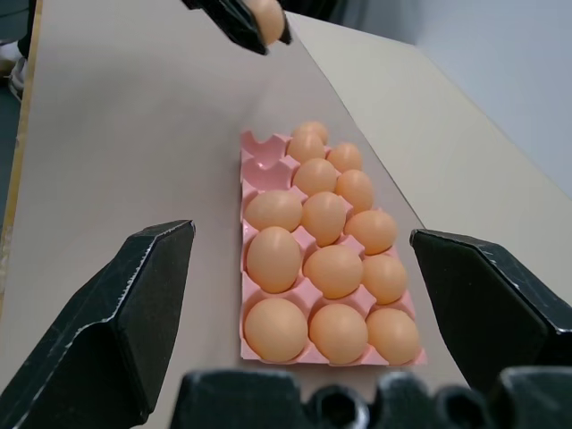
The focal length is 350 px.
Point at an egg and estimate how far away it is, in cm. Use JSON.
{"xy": [273, 255], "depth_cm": 24.8}
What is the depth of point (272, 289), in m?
0.247
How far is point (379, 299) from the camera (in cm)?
27.1
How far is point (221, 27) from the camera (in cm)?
26.8
